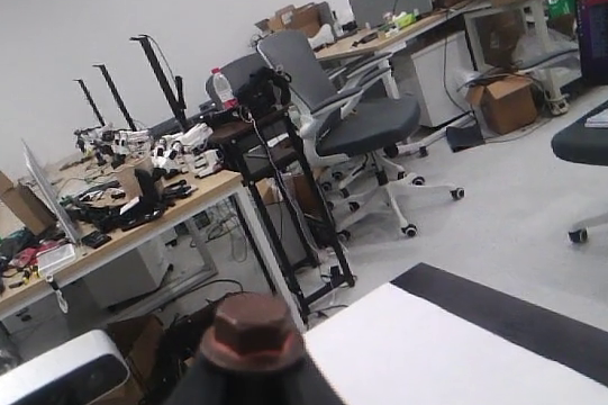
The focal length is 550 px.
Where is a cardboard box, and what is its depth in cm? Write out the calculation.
Pixel: (18, 197)
Edge pixels: (12, 210), (31, 191)
Size in pixels = √((31 - 12)² + (210 - 191)²) = 27 px
Actual size ≈ 10.7 cm
Distance = focal length × actual size / size in pixels = 550 × 10.7 / 27 = 218.0 cm
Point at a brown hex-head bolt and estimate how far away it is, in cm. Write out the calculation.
Pixel: (253, 336)
Edge pixels: (252, 294), (252, 371)
Size in pixels = 371 - 294 = 77 px
Actual size ≈ 1.5 cm
Distance = focal length × actual size / size in pixels = 550 × 1.5 / 77 = 10.7 cm
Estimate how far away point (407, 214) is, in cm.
291.3
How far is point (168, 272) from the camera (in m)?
3.54
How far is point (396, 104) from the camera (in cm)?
292.1
